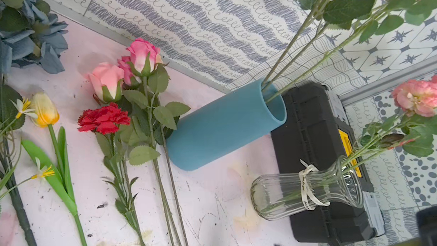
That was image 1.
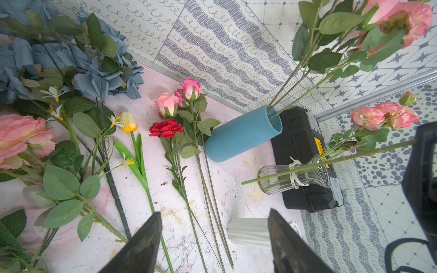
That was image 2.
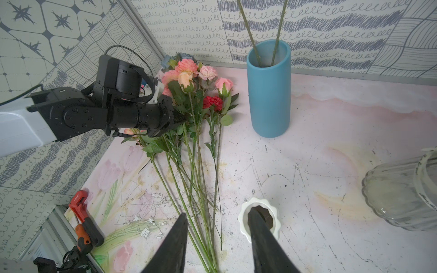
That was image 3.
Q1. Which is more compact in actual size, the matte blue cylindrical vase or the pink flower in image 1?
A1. the pink flower

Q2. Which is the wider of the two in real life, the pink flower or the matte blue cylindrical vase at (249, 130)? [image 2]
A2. the matte blue cylindrical vase

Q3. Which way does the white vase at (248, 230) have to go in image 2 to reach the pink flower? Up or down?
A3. up

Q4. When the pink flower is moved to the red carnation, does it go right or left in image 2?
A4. left

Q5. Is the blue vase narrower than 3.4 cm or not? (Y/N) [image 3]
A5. N

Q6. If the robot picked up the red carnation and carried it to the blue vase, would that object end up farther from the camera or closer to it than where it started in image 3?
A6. closer

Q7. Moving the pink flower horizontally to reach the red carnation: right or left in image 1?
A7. left

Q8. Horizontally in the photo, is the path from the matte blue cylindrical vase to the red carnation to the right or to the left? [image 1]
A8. left

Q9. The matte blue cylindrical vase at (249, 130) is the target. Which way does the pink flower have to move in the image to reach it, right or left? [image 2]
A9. left

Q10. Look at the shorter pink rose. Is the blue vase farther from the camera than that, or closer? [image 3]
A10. closer

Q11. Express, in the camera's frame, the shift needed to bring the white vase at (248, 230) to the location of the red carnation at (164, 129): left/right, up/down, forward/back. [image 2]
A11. left: 19.3 cm / up: 23.5 cm / back: 4.2 cm

